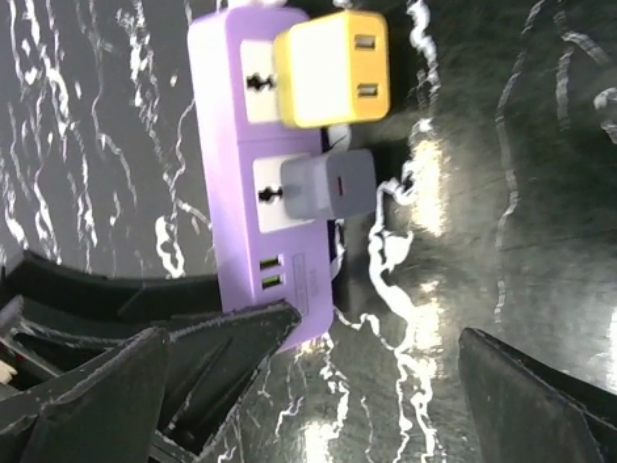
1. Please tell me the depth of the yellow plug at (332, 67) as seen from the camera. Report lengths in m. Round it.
0.21
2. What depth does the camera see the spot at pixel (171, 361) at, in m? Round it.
0.21
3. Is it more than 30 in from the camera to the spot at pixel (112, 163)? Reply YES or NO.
NO
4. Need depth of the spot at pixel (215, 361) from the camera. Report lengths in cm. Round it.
22
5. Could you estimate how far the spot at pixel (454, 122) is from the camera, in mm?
224
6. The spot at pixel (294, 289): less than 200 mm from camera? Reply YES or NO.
NO
